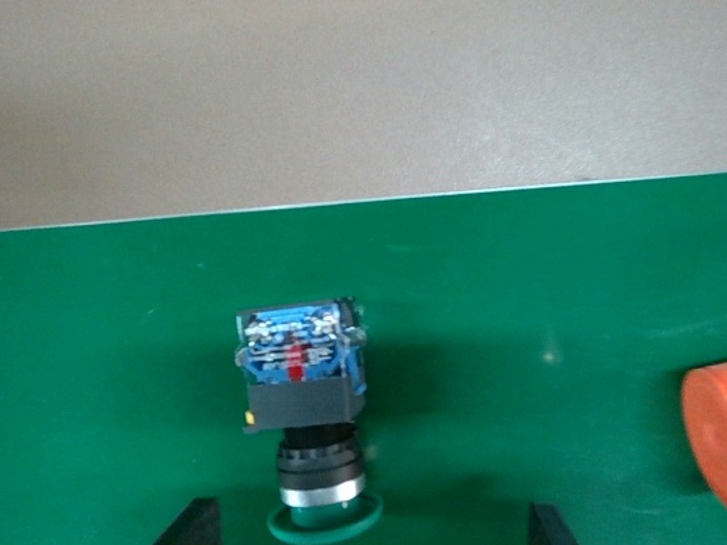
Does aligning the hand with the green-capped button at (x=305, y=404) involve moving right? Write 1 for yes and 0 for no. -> 0
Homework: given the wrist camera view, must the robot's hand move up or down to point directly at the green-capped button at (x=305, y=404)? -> up
